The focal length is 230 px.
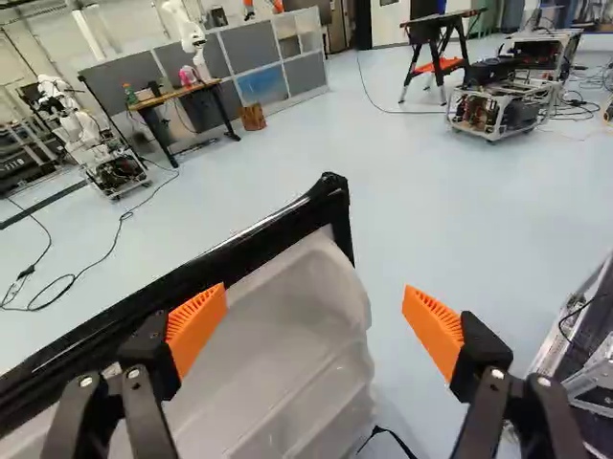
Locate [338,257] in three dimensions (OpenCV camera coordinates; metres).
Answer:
(0.024, 0.019, 0.239)

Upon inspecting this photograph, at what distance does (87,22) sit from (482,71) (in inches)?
165.51

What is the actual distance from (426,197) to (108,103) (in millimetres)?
3410

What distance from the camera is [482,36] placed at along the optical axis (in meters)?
5.407

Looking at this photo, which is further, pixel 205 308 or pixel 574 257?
pixel 574 257

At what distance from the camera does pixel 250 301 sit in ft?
0.736

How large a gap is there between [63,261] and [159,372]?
8.334 feet

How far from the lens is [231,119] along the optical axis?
10.993ft

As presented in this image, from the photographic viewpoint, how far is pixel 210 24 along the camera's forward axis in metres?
2.944

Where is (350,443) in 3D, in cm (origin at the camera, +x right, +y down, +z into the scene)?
(8.6, 51.3, 56.8)

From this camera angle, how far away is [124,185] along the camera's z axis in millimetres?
2409

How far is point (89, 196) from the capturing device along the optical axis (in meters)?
2.659

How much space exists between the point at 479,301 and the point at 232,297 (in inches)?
41.22

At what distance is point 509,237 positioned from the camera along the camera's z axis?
1.119 meters

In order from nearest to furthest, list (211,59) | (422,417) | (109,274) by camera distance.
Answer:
(422,417) < (109,274) < (211,59)

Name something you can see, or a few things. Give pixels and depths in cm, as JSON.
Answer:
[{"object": "wooden-topped table", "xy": [177, 94], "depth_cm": 252.9}, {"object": "metal-framed cart", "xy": [488, 109], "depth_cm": 166.4}, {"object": "sawhorse", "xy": [436, 57], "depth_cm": 240.3}]

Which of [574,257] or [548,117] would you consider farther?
[548,117]

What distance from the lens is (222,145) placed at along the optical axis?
120.46 inches
